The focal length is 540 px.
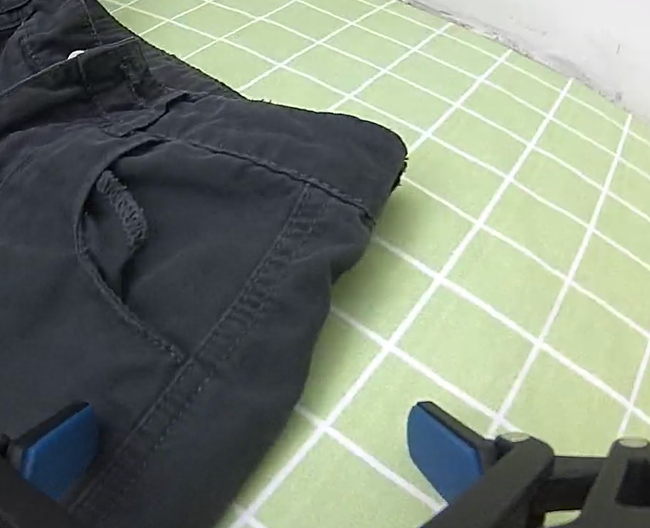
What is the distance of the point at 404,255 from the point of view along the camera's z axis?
0.208 m

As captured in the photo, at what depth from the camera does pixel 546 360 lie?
18.5 cm

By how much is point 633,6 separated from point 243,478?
1.080 ft

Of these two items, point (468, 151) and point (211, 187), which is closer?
point (211, 187)

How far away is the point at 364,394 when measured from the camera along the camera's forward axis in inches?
6.68

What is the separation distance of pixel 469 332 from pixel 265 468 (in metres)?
0.086

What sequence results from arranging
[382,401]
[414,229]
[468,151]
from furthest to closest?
[468,151] → [414,229] → [382,401]

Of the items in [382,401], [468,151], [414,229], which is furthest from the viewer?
[468,151]

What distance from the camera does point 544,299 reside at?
0.201 meters

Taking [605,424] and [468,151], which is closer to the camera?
[605,424]

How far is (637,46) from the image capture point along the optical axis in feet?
0.918

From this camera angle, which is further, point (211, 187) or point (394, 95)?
point (394, 95)

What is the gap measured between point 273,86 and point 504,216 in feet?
0.434

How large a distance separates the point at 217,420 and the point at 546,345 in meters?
0.122

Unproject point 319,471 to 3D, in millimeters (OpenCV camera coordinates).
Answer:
(-1, 61, 152)

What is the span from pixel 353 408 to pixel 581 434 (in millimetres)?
83

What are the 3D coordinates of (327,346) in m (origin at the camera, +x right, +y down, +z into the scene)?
(0.001, 0.028, 0.182)

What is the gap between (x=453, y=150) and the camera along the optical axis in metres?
0.249

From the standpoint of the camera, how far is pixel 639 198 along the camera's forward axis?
25.0 cm

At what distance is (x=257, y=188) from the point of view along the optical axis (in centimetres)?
18.8

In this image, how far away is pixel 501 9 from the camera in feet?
1.070

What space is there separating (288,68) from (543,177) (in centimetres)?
14.5

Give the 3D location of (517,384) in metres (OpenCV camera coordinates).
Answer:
(0.068, 0.041, 0.178)
